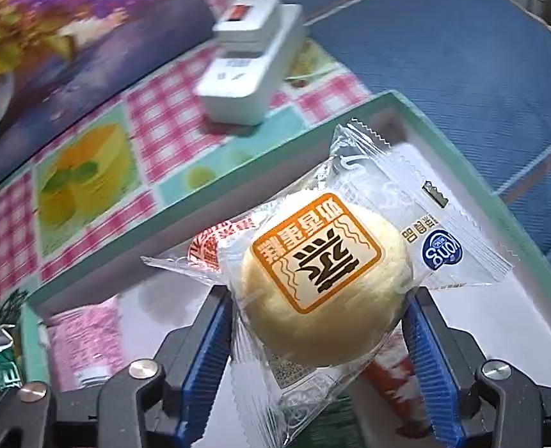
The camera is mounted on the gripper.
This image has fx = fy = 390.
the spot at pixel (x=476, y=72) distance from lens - 25 cm
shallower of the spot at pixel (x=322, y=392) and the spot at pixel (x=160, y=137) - the spot at pixel (x=322, y=392)
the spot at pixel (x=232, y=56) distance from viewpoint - 28 cm
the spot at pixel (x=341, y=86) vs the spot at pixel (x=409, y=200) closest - the spot at pixel (x=409, y=200)
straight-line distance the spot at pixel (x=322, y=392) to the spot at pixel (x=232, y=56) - 25 cm
